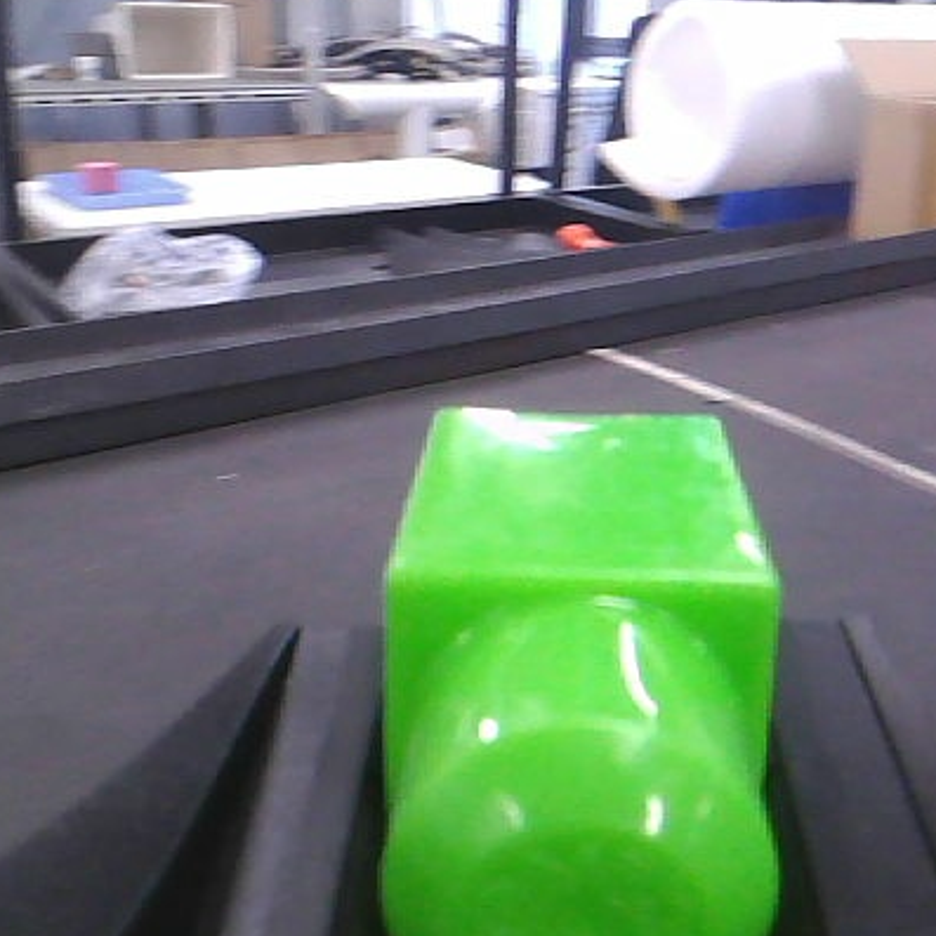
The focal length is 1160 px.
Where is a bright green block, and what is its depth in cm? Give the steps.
Location: (583, 588)
Opposite edges: (386, 695), (768, 699)
Size in the image = √((768 - 386)² + (699 - 695)²) = 382 px
Physical size ≈ 3.4 cm
Depth = focal length × physical size / size in the image = 1160 × 3.4 / 382 = 10.3 cm
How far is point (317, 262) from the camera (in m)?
1.831
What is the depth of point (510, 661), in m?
0.098
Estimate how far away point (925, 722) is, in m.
0.109
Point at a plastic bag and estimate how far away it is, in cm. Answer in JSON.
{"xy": [137, 269], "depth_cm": 143.2}
